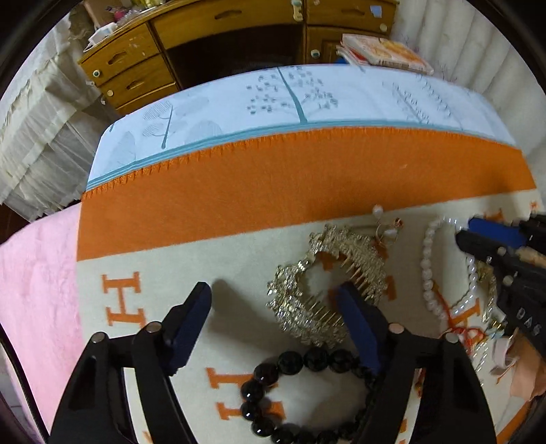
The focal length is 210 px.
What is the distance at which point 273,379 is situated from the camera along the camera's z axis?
0.332 ft

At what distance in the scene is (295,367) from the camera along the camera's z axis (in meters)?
0.103

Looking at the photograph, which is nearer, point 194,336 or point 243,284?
point 194,336

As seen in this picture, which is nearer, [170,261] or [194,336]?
[194,336]

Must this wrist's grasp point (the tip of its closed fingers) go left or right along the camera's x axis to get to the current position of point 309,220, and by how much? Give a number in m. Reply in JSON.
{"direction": "right", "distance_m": 0.024}

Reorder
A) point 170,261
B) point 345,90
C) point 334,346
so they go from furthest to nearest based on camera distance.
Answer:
point 345,90 > point 170,261 > point 334,346

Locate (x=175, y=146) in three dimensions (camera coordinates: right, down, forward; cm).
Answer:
(-8.5, -7.6, 16.1)

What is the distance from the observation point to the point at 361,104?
0.527 ft

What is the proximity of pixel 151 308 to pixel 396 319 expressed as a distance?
0.546ft

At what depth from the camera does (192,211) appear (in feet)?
0.462

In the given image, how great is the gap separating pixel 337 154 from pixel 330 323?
0.385 ft

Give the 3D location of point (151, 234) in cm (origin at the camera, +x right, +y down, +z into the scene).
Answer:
(-9.0, 0.2, 13.9)

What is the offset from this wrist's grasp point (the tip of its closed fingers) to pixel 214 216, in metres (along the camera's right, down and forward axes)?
(-0.038, -0.046, 0.008)

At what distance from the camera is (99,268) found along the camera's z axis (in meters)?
0.135

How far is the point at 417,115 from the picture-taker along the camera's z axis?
15.5 cm

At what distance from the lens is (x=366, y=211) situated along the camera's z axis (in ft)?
0.429

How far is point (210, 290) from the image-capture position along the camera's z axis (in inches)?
4.56

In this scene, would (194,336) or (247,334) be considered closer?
(194,336)

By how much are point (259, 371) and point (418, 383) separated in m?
0.114

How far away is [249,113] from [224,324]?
0.554 feet

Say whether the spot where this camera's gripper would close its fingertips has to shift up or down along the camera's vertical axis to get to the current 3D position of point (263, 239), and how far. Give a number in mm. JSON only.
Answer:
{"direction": "up", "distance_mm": 30}

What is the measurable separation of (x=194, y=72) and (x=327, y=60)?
1.864 feet

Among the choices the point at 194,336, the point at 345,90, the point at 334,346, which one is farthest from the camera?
the point at 345,90

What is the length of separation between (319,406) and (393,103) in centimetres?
27.0

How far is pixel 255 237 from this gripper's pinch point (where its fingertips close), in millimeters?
33

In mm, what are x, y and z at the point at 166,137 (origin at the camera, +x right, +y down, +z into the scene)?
(-100, -90, 166)

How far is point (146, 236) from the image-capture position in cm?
13.9
